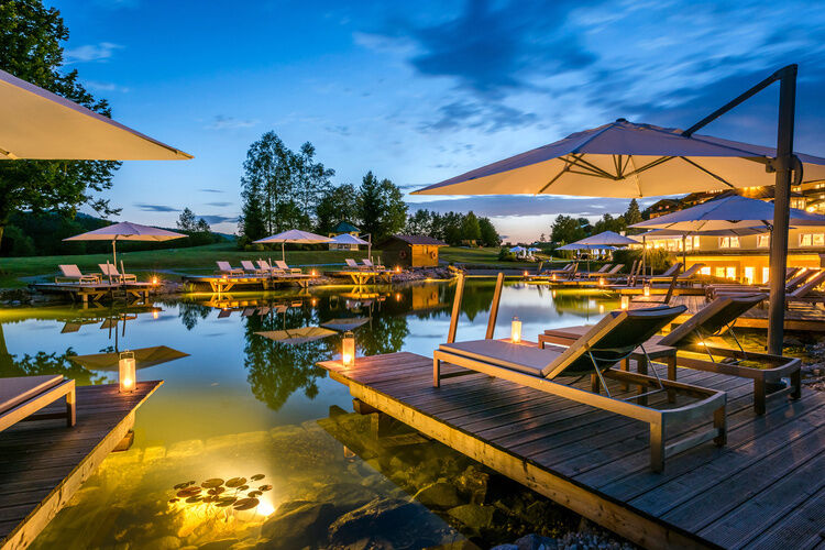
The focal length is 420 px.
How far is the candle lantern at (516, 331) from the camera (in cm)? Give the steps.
Opposite edges: (516, 317), (516, 343)
True span ≈ 33.1 cm
Span in pixels = 343 - 317 = 26 px
Distance = focal length × true span / span in pixels = 420 × 33.1 / 26 = 534.7 cm
